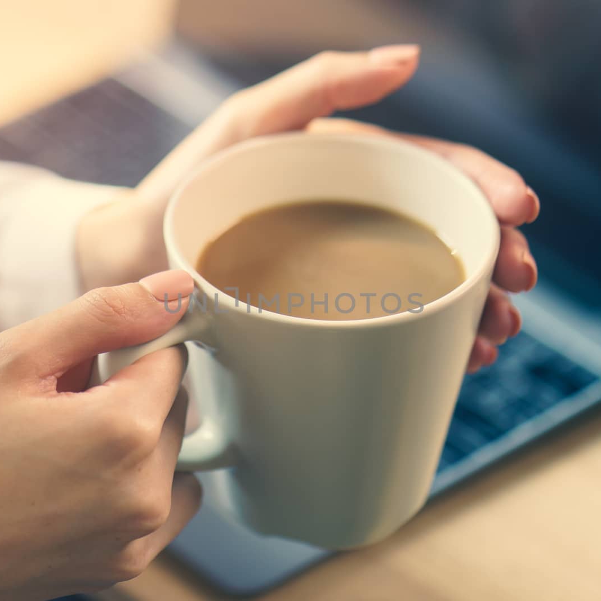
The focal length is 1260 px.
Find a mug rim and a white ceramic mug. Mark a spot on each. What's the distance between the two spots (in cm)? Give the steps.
Mug rim: pixel (312, 321), depth ≈ 29.2 cm
White ceramic mug: pixel (314, 375), depth ≈ 30.2 cm
Gap in the image plane ≈ 1.3 cm
Depth gap = 30.2 - 29.2 = 1.0 cm
Distance = √(gap in the image plane² + depth gap²) = √(1.3² + 1.0²) = 1.6 cm
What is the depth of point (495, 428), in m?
0.395
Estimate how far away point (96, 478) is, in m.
0.300
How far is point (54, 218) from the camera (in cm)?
41.6
